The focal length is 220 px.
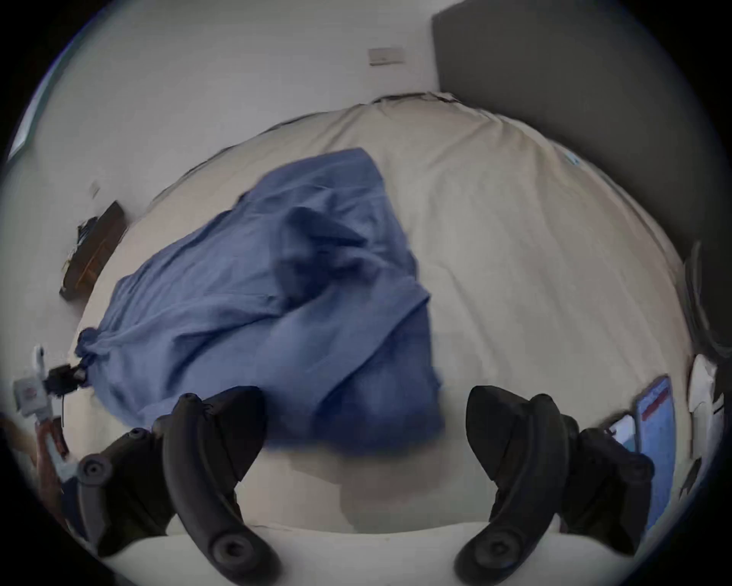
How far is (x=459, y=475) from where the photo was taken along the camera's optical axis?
82mm

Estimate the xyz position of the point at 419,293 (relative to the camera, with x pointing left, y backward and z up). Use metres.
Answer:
(-0.037, -0.147, 0.000)

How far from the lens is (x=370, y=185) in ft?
0.766

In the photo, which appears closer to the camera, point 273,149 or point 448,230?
point 448,230

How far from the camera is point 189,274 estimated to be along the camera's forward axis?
231mm

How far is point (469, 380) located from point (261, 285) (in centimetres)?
17.0

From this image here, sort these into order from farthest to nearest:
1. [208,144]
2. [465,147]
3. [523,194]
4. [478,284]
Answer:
[208,144] → [465,147] → [523,194] → [478,284]

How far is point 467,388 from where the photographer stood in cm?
11.1

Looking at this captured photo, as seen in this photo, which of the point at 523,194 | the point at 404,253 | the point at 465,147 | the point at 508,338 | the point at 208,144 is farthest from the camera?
the point at 208,144

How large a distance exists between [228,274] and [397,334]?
0.584ft

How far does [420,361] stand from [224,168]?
82.0 centimetres

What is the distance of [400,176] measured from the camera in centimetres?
26.0

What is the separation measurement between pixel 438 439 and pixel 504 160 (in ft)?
1.243

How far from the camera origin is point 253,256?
19.5cm

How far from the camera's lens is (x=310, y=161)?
0.851ft

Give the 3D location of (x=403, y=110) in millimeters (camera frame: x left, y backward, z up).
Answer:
(-130, -559, 623)

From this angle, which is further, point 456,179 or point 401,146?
point 401,146

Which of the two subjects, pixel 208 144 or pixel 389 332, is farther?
pixel 208 144

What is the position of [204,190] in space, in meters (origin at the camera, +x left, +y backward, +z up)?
(0.466, -0.466, 0.296)

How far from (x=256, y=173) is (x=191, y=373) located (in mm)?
446

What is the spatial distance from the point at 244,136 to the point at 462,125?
109.7cm

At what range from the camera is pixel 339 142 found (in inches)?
15.79

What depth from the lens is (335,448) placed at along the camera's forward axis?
0.104m
